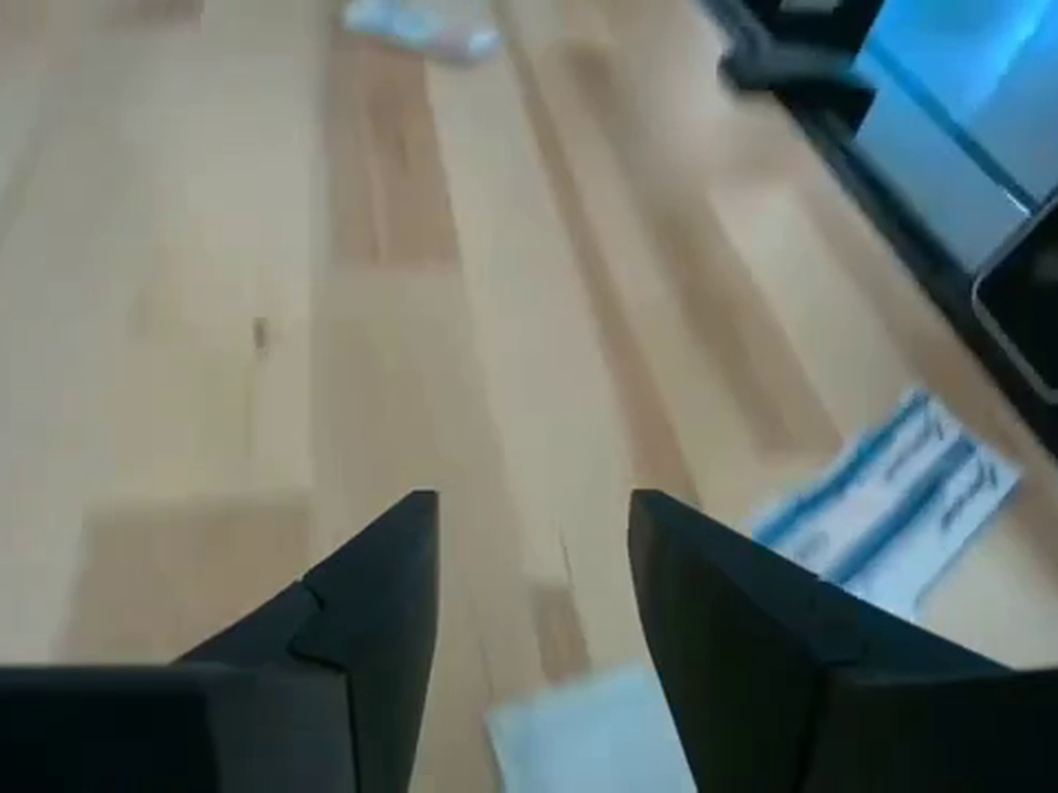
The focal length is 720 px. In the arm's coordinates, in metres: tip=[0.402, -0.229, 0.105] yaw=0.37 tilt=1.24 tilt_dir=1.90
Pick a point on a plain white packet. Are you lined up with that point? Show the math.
Plain white packet: at (578, 723)
Spot straight below the gripper: (499, 683)
Gap right in the image ≈ 0.016 m
Gap up in the image ≈ -0.006 m
Image right, in the arm's axes = (cos(yaw), sin(yaw)) = (cos(0.37), sin(0.37)) = (0.932, 0.362)
Image up, in the arm's axes = (-sin(yaw), cos(yaw)) = (-0.362, 0.932)
Move = gap right × image right + gap up × image up = 0.016 × (0.932, 0.362) + (-0.006) × (-0.362, 0.932) = (0.017, 0.000) m
Target = tip + move = (0.402, -0.229) + (0.017, 0.000) = (0.419, -0.229) m
Length of the move = √(0.017² + 0.000²) = 0.017 m
Lined up (within 0.02 m)? 0.017 < 0.02, so yes
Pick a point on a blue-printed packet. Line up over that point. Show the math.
Blue-printed packet: at (887, 496)
Spot straight below the gripper: (499, 683)
Gap right in the image ≈ 0.096 m
Gap up in the image ≈ 0.048 m
Image right, in the arm's axes = (cos(yaw), sin(yaw)) = (cos(0.37), sin(0.37)) = (0.932, 0.362)
Image up, in the arm's axes = (-sin(yaw), cos(yaw)) = (-0.362, 0.932)
Move = gap right × image right + gap up × image up = 0.096 × (0.932, 0.362) + 0.048 × (-0.362, 0.932) = (0.072, 0.079) m
Target = tip + move = (0.402, -0.229) + (0.072, 0.079) = (0.474, -0.150) m
Length of the move = √(0.072² + 0.079²) = 0.107 m
Already lined up (within 0.02 m)? 0.107 ≥ 0.02, so no
